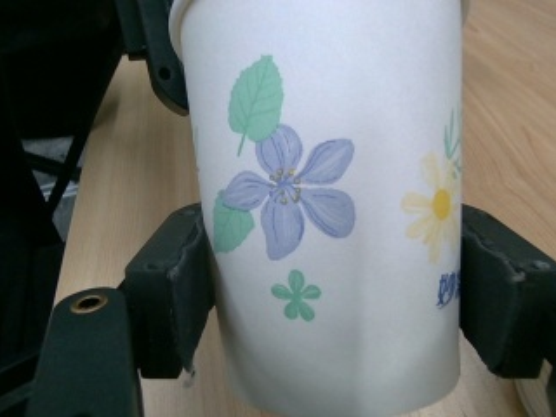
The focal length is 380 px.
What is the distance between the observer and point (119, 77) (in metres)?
0.43

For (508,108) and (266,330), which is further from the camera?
(508,108)

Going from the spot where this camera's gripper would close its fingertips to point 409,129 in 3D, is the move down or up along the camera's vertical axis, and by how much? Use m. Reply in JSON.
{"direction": "up", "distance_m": 0.019}

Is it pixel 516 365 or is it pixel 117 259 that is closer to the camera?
pixel 516 365

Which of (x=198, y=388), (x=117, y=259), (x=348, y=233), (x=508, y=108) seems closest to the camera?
(x=348, y=233)

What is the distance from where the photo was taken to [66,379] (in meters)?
0.05

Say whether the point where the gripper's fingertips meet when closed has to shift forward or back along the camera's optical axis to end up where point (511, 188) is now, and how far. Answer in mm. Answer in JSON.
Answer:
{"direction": "forward", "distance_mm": 135}

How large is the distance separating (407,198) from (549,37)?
42.8 centimetres

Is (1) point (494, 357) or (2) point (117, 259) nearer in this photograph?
(1) point (494, 357)

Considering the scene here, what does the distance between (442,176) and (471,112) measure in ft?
0.93

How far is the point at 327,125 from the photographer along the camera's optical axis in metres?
0.06

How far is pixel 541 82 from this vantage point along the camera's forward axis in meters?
0.32

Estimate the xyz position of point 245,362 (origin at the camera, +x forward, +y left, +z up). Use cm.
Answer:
(7.6, 0.6, -3.1)

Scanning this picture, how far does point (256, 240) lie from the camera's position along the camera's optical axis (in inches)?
2.55

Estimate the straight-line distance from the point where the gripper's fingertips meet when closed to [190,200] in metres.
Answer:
0.19

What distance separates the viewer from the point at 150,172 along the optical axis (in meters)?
0.31

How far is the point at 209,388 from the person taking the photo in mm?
194

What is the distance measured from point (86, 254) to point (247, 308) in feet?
0.76

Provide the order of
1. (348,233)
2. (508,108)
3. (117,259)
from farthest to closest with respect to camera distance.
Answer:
(508,108), (117,259), (348,233)

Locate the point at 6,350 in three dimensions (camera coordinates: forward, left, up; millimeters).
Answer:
(239, 167, -87)

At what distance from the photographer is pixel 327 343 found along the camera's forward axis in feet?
0.22

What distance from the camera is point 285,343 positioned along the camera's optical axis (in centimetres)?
6.9

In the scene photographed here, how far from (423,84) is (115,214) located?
269 millimetres

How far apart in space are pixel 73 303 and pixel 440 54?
74mm

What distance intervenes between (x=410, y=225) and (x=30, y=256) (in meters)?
0.34

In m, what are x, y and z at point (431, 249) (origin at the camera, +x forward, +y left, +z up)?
(0.064, -0.027, -0.007)

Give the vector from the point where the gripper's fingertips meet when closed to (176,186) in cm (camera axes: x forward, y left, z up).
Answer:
(18.4, 9.2, 2.3)
